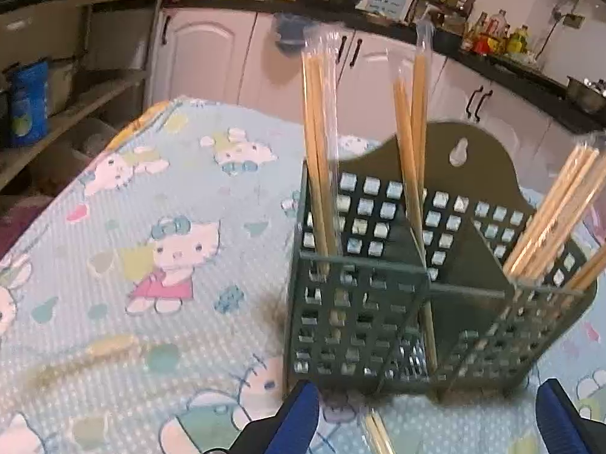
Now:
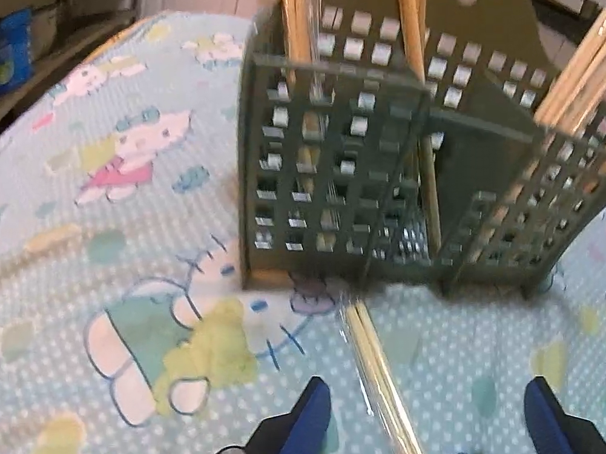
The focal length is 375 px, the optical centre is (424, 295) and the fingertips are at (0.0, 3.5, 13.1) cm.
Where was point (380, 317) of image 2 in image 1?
[390, 423]
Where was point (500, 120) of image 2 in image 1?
[480, 284]
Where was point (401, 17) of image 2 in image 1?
[403, 181]
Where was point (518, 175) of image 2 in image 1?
[495, 318]
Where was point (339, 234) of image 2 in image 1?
[358, 363]
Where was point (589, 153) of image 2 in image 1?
[551, 296]
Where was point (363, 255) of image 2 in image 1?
[377, 377]
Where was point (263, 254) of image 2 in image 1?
[300, 376]
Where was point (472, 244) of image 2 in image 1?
[461, 364]
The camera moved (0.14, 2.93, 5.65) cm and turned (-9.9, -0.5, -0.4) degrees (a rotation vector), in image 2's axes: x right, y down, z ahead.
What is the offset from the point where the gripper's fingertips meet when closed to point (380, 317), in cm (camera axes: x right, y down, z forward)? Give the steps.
Match in image 1: (390, 423)
Lens distortion: too large to triangulate
Depth by eye ~ 17.9 cm
Right of the camera = (x - centre x) * depth / focal length = (380 - 424) * 17.9 / 375 = -2.1 cm
Down from the camera = (y - centre y) * depth / focal length = (317 - 295) * 17.9 / 375 = 1.1 cm
Offset = (right, down, depth) - fingertips = (-2.1, 1.1, 17.9) - (0.0, 3.5, 13.1) = (-2.1, -2.4, 4.8) cm
Between the fingers? no
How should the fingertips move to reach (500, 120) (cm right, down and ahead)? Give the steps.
Match in image 1: (480, 284)
Lens distortion: too large to triangulate
Depth by eye ~ 15.6 cm
Right of the camera ~ 3.5 cm
Down from the camera ~ -8.0 cm
Offset = (right, down, depth) - fingertips = (3.5, -8.0, 15.6) - (0.0, 3.5, 13.1) = (3.5, -11.5, 2.5) cm
Between the fingers? no
